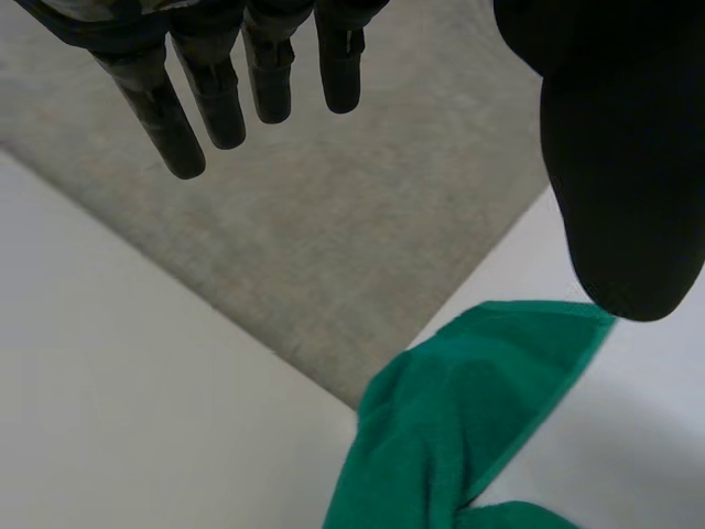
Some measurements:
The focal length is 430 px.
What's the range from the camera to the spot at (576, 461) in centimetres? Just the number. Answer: 28.3
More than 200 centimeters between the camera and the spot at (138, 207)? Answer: nope
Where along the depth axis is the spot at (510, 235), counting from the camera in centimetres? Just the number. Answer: 63.8
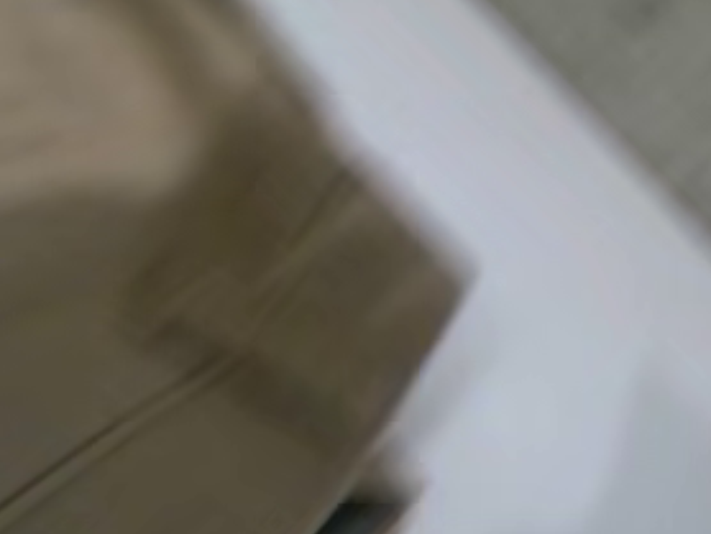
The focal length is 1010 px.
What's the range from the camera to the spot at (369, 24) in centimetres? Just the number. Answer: 48.9
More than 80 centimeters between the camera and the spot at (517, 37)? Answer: nope
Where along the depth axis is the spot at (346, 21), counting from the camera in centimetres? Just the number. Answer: 47.3
